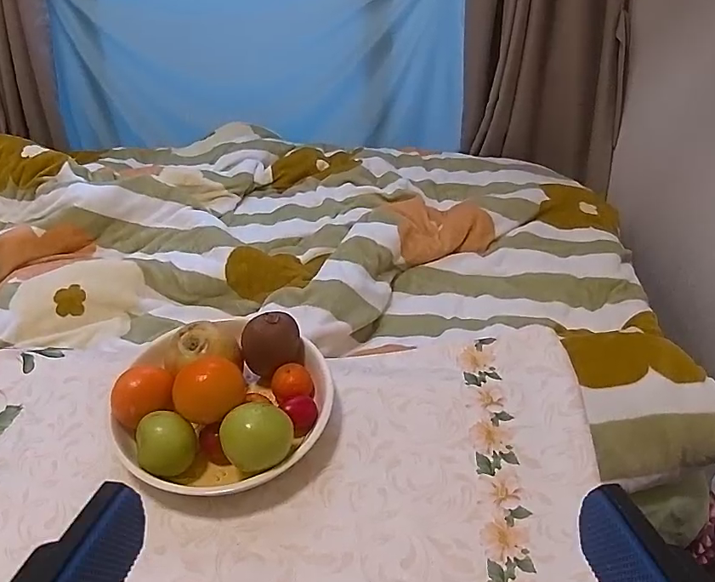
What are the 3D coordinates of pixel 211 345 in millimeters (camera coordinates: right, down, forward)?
(-125, 45, 434)

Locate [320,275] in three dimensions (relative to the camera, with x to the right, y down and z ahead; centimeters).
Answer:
(-6.0, -2.6, 84.7)

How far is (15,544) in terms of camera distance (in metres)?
0.330

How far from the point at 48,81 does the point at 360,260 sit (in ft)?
4.044

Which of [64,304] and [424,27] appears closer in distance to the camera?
[64,304]

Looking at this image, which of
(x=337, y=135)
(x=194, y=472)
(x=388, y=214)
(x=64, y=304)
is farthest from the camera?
(x=337, y=135)

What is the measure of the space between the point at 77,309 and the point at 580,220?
104.1 centimetres

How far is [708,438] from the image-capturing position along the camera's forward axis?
538 millimetres

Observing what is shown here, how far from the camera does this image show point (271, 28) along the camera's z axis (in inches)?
56.18

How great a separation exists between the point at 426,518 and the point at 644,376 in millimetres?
394

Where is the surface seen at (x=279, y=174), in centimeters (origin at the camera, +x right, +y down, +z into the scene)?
(-18.9, -28.4, 124.4)

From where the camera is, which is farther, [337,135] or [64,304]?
[337,135]

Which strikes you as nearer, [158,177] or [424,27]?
[158,177]

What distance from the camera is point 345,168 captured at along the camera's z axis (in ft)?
4.080

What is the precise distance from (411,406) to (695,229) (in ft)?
2.798

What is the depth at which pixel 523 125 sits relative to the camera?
1425mm

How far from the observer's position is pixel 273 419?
372 millimetres

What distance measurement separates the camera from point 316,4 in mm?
1388

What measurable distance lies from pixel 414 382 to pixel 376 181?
2.657ft

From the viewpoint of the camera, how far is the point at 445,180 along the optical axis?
4.073ft

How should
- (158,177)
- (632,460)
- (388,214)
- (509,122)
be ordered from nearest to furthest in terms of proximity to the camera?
(632,460) < (388,214) < (158,177) < (509,122)

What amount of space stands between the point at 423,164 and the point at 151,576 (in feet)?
3.862

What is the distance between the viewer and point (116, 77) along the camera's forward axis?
1.492m
